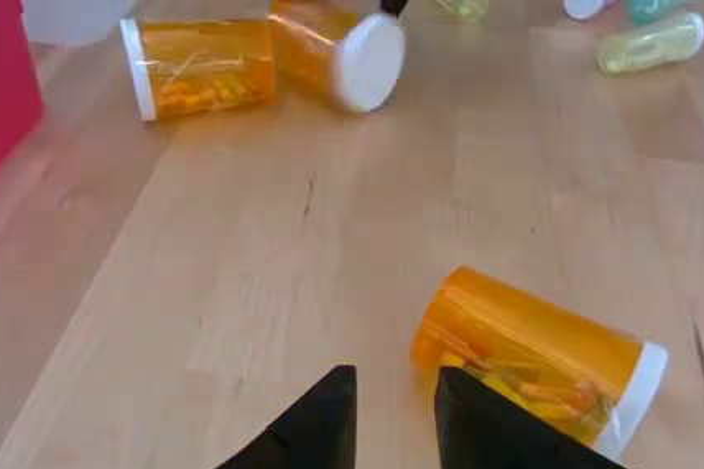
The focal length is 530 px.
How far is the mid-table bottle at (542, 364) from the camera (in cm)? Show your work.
True size ≈ 6.9 cm
Edge pixels: (423, 314), (647, 408)
Apparent size = √((647 - 423)² + (408 - 314)²) = 243 px
Distance = focal length · true size / apparent size = 530 · 6.9 / 243 = 15.0 cm
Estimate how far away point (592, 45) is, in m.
0.329
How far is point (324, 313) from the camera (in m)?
0.196
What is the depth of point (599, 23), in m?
0.346
